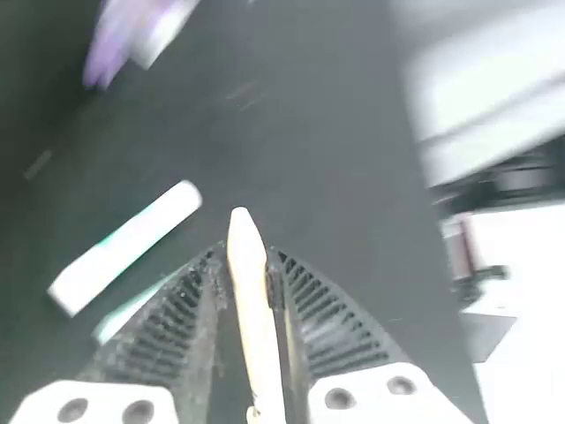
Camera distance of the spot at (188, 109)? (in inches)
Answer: 10.8 in.
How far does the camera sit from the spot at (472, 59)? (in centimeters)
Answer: 49.6 cm.
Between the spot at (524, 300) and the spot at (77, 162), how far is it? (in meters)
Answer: 1.628 m.
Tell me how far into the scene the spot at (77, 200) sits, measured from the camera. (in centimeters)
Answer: 22.8 cm.
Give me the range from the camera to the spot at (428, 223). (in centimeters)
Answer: 42.2 cm.
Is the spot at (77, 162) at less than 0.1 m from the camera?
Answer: No.
